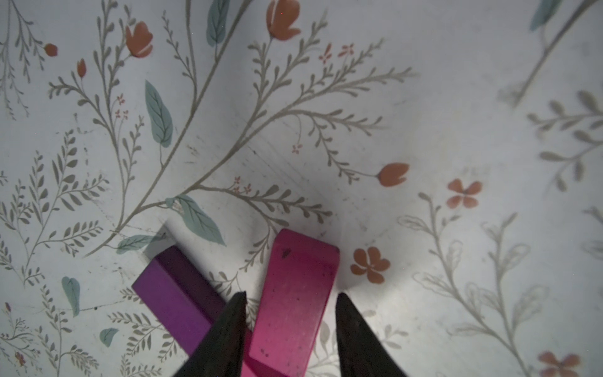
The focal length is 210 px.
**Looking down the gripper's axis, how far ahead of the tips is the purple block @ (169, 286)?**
0.013 m

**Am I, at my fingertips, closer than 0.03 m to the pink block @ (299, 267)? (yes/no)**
yes

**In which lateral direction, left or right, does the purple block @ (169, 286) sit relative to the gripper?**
left

